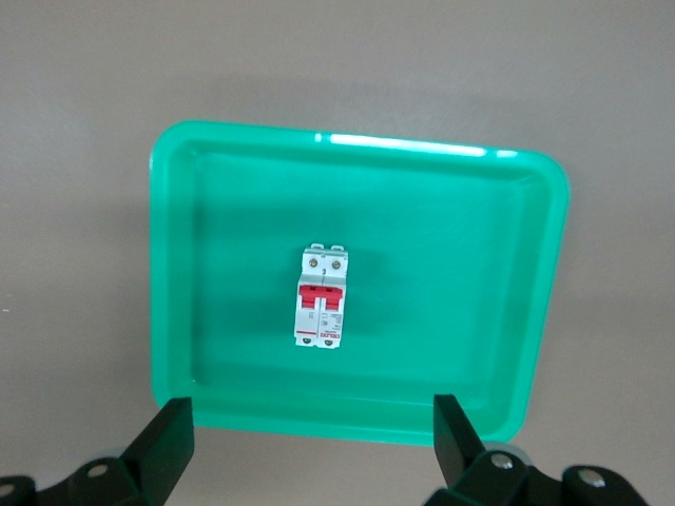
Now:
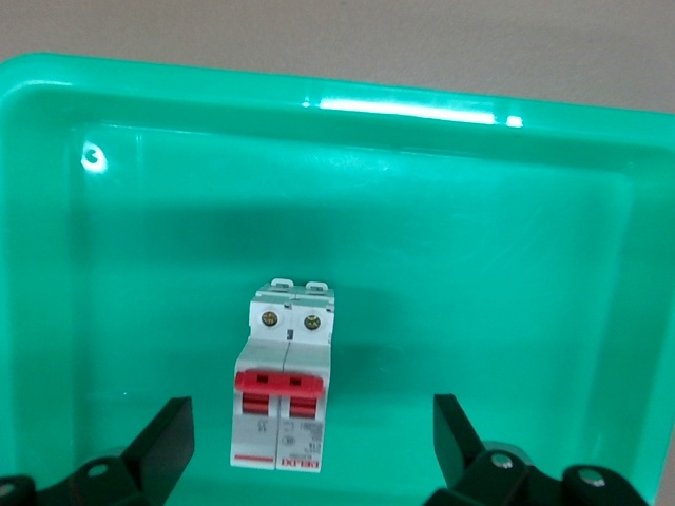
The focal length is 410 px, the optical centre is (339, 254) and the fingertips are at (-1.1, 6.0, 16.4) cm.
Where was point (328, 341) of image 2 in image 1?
[344, 275]
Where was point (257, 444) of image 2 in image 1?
[308, 324]
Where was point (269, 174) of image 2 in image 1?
[309, 183]
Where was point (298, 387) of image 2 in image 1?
[330, 293]
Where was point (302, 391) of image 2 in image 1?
[332, 295]
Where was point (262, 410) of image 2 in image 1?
[311, 306]
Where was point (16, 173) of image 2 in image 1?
[171, 184]
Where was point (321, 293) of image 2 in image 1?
[340, 251]
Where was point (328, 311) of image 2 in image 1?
[344, 259]
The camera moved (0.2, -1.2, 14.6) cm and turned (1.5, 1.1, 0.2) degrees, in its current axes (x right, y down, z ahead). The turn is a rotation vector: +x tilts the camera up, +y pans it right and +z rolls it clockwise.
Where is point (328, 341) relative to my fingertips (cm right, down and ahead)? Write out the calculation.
In image 1: (344, 275)
Lens distortion: small
Corrected for the turn = (344, 275) rotated by (-1.5, -1.1, -0.2) degrees = (336, 286)
Shift in y = 286 − 341 = -55 px
Pixels from centre = 286 − 254 = 32 px
Depth = (focal length × move down − pixels from centre × move ahead) ÷ shift = (410 × (-1.2) − 32 × 14.6) ÷ (-55) = (-492 − 467.2) ÷ (-55) = -959.2 ÷ (-55) = 17.4 cm
Right of the camera = (x − centre x) × depth ÷ focal length = (328 − 339) × 17.4 ÷ 410 = -0.5 cm
Down from the camera = (y − centre y) × depth ÷ focal length = (341 − 254) × 17.4 ÷ 410 = 3.7 cm
From the fingertips = (right, down, depth) − fingertips = (-0.5, 3.7, 17.4) − (-1.1, 6.0, 16.4) = (0.6, -2.3, 1.0) cm
If I closed now, would that point be between the fingertips? no
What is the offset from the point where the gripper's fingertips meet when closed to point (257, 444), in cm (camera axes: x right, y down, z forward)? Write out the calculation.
In image 1: (308, 324)
Lens distortion: small
Corrected for the turn = (308, 324) rotated by (-1.5, -1.1, -0.2) degrees = (300, 335)
Shift in y = 335 − 444 = -109 px
Pixels from centre = 335 − 254 = 81 px
Depth = (focal length × move down − pixels from centre × move ahead) ÷ shift = (410 × (-1.2) − 81 × 14.6) ÷ (-109) = (-492 − 1182.6) ÷ (-109) = -1674.6 ÷ (-109) = 15.4 cm
Right of the camera = (x − centre x) × depth ÷ focal length = (257 − 339) × 15.4 ÷ 410 = -3.1 cm
Down from the camera = (y − centre y) × depth ÷ focal length = (444 − 254) × 15.4 ÷ 410 = 7.1 cm
From the fingertips = (right, down, depth) − fingertips = (-3.1, 7.1, 15.4) − (-1.1, 6.0, 16.4) = (-2.0, 1.1, -1.0) cm
If I closed now, would that point be between the fingertips? maybe
